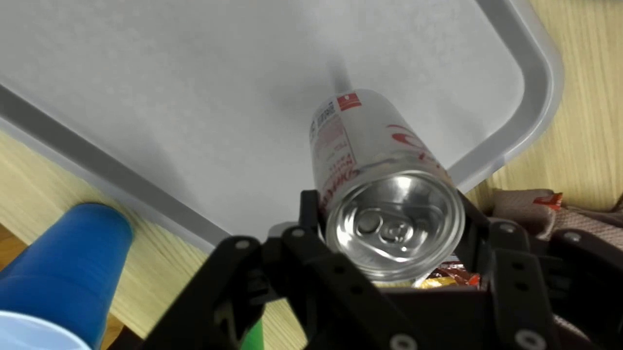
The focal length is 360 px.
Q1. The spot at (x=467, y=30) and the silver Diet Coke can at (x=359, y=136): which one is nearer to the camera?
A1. The silver Diet Coke can at (x=359, y=136) is closest.

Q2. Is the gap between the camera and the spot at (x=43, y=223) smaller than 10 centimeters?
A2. Nope

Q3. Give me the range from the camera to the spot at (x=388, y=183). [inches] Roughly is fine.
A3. About 5 inches from the camera.

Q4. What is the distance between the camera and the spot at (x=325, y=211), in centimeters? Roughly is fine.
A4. Around 14 centimeters.

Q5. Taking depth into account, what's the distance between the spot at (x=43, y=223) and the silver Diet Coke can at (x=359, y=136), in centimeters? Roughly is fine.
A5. approx 30 centimeters

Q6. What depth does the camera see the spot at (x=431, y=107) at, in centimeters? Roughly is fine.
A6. Roughly 27 centimeters from the viewpoint.

